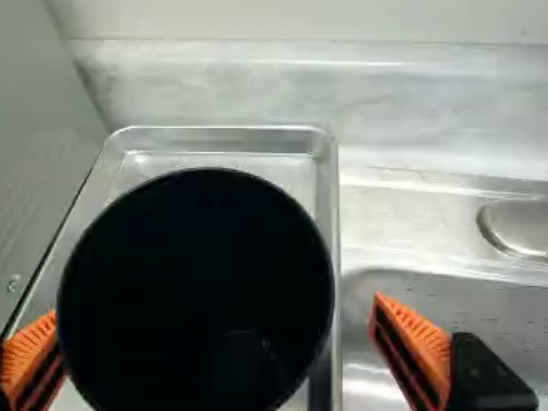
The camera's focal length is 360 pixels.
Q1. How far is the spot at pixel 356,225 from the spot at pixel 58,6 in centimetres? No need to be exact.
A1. around 34 cm

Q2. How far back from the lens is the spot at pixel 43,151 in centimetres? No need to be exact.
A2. around 26 cm

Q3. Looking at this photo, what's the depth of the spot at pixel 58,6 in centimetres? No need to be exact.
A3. around 32 cm

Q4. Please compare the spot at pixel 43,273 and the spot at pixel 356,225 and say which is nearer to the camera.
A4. the spot at pixel 43,273

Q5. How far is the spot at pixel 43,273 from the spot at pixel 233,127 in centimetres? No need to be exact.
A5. around 22 cm

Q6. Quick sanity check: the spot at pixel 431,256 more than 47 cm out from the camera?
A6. no

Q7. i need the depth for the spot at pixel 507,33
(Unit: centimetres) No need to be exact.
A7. around 31 cm

